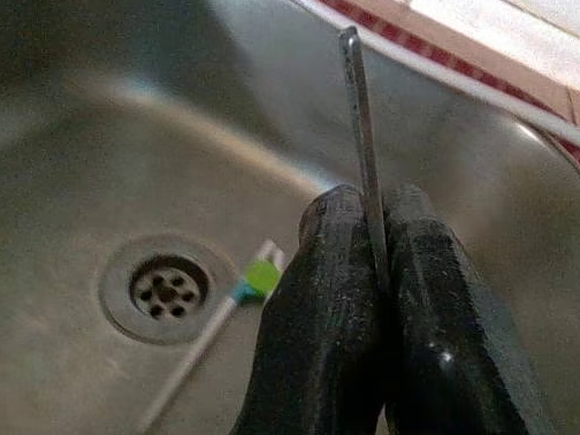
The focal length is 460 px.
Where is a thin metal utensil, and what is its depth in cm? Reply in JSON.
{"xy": [351, 45], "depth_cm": 6.9}
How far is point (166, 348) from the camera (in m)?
0.26
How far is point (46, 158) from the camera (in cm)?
33.3
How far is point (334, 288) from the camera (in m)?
0.06
